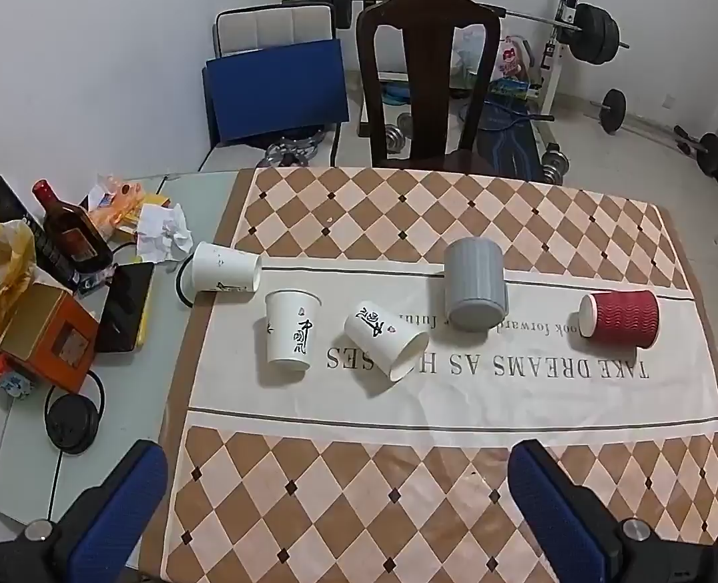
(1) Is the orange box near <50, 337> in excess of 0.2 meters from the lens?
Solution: yes
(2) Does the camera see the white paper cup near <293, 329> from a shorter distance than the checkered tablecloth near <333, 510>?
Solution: no
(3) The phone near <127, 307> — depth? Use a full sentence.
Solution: The picture puts the phone near <127, 307> at a depth of 0.562 meters.
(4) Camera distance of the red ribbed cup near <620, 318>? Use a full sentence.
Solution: The red ribbed cup near <620, 318> has a depth from the camera of 0.498 meters.
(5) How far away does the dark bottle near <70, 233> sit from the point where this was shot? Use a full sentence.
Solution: The z-distance from the camera to the dark bottle near <70, 233> is 0.548 meters.
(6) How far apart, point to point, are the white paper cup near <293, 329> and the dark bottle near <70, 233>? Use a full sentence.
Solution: The estimated distance from the dark bottle near <70, 233> to the white paper cup near <293, 329> is 0.421 meters.
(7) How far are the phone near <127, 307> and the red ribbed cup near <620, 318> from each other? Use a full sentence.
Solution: The phone near <127, 307> and the red ribbed cup near <620, 318> sit about 0.734 meters from each other.
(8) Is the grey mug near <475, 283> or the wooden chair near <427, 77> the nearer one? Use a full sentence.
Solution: Of the grey mug near <475, 283> and the wooden chair near <427, 77>, nearest the camera position is the grey mug.
